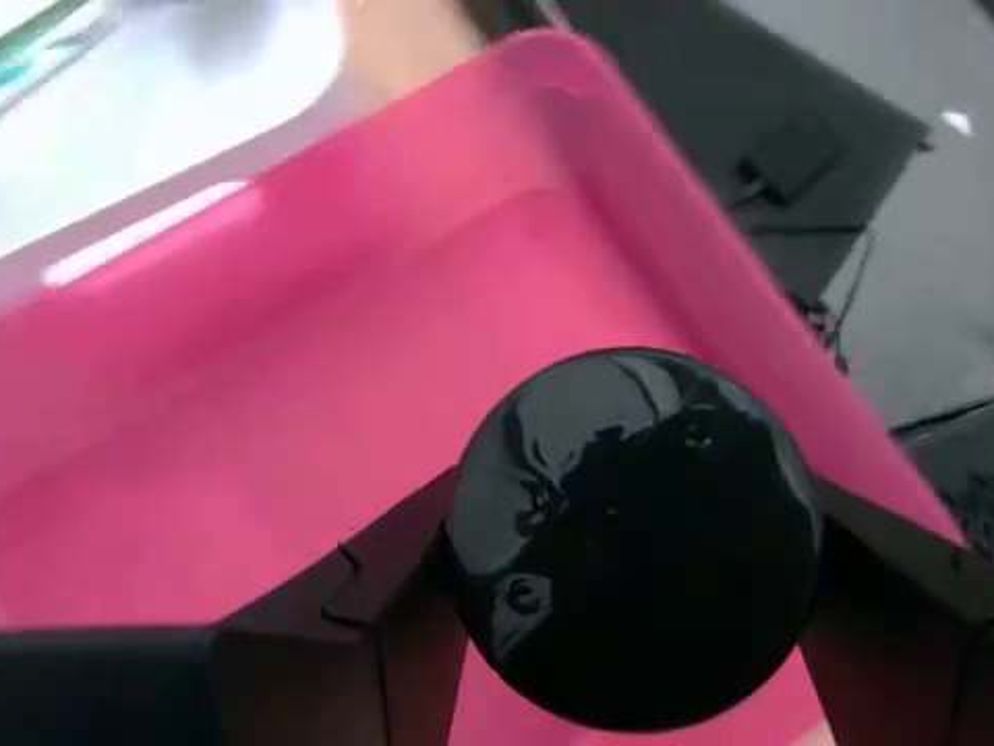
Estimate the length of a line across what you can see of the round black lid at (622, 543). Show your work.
Physical size ~ 4.2 cm
Opposite edges: (460, 598), (808, 482)
Size in pixels = sqrt((808 - 460)**2 + (598 - 482)**2) = 367 px
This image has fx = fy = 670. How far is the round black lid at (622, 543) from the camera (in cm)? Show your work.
Distance from the camera = focal length * physical size / size in pixels = 670 * 4.2 / 367 = 7.7 cm
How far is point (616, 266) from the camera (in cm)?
23.8
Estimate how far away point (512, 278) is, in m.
0.238
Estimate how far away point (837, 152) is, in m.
0.646
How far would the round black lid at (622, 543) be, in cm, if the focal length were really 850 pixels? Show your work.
Distance from the camera = focal length * physical size / size in pixels = 850 * 4.2 / 367 = 9.7 cm
